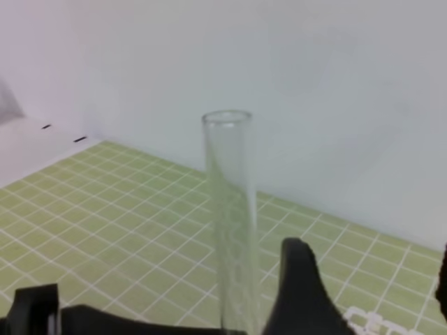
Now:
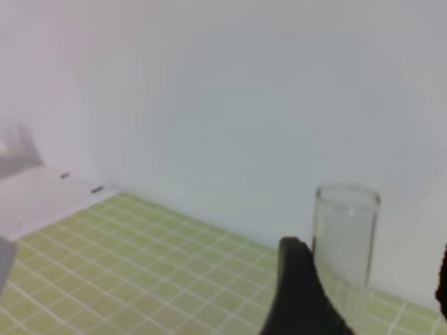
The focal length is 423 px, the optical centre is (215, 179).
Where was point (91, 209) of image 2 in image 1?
[74, 158]
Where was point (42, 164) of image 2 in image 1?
[23, 116]
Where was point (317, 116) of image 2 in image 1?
[291, 54]
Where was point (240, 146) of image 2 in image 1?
[217, 88]
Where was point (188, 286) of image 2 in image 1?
[170, 225]
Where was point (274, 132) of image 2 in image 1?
[250, 72]
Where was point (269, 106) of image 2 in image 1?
[244, 45]
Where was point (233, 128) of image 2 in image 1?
[210, 70]
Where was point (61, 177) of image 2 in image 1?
[42, 128]
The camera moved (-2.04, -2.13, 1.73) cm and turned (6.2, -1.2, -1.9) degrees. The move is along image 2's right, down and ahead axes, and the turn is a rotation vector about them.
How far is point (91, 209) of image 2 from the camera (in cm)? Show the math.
In image 1: (74, 158)
Lens distortion: small
Corrected for the turn = (74, 158) rotated by (-6.2, 1.2, 1.9) degrees = (84, 199)
Shift in y = 199 - 209 = -10 px
Pixels from centre = 199 - 179 = 20 px
Depth = (focal length * move down - pixels from centre * move ahead) / shift = (423 * (-2.13) - 20 * 1.73) / (-10) = (-900.99 - 34.6) / (-10) = -935.59 / (-10) = 93.6 cm
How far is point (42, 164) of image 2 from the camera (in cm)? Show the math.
In image 1: (23, 116)
Lens distortion: small
Corrected for the turn = (23, 116) rotated by (-6.2, 1.2, 1.9) degrees = (37, 157)
Shift in y = 157 - 164 = -7 px, too small to triangulate
Estimated depth ≈ 123.2 cm
